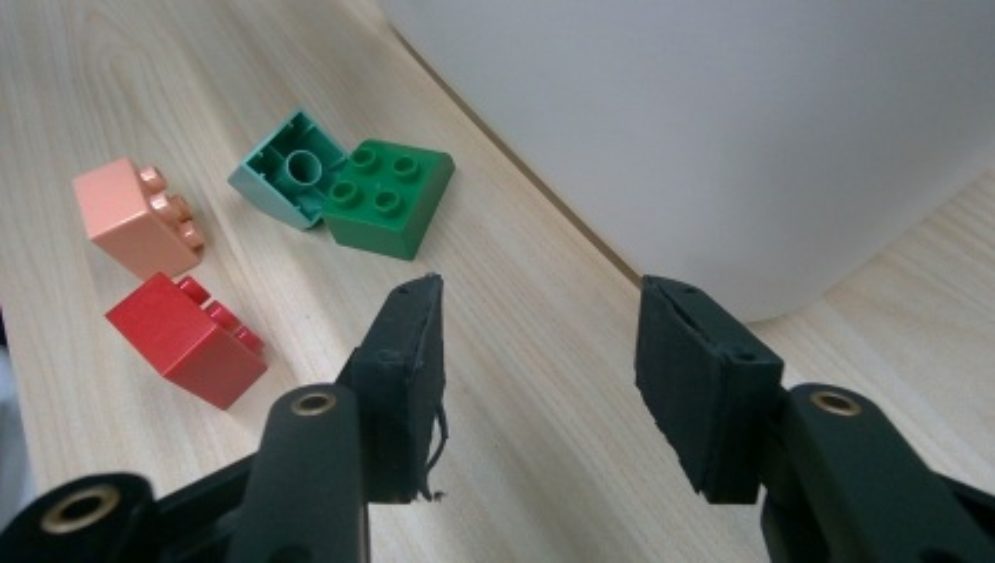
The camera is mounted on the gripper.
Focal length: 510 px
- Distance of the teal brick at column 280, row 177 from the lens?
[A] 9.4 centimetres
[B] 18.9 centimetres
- B
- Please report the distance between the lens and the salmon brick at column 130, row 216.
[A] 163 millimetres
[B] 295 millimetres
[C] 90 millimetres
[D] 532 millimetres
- A
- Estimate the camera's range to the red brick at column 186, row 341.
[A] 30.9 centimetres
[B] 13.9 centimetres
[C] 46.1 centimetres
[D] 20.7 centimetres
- B
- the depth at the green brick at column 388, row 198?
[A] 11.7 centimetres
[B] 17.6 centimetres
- B
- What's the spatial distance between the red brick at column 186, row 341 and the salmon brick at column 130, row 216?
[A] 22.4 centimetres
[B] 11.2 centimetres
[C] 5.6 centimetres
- C
